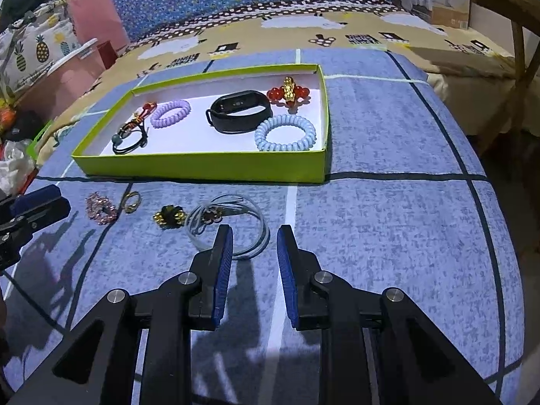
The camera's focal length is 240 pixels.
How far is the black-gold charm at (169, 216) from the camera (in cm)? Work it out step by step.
Actual size ≈ 1.9 cm
Edge pixels: (168, 204), (171, 229)
Size in pixels = √((171 - 168)² + (229 - 204)²) = 25 px
Distance = focal length × actual size / size in pixels = 240 × 1.9 / 25 = 18.2 cm
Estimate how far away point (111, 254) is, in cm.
16.0
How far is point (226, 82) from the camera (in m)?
0.28
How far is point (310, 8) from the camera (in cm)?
95.9
